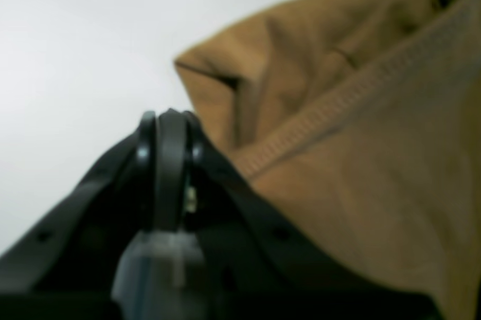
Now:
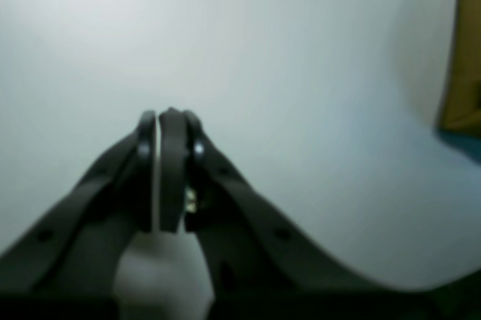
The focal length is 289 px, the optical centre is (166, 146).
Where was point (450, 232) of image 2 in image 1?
out of view
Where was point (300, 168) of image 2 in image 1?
out of view
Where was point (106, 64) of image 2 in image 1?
out of view
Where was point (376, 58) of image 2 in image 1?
out of view
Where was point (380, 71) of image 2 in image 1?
out of view
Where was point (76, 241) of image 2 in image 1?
on the gripper
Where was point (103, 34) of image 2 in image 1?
out of view
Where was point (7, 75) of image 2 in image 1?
out of view
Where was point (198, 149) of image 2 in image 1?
on the gripper
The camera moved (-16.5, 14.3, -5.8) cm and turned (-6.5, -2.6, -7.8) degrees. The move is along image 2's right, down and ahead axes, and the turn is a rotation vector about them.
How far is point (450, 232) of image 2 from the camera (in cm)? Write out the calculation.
In image 1: out of view, so can't triangulate
Depth by eye: about 22.1 cm
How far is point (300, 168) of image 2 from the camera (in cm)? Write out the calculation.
In image 1: out of view, so can't triangulate
Depth by eye: about 18.0 cm
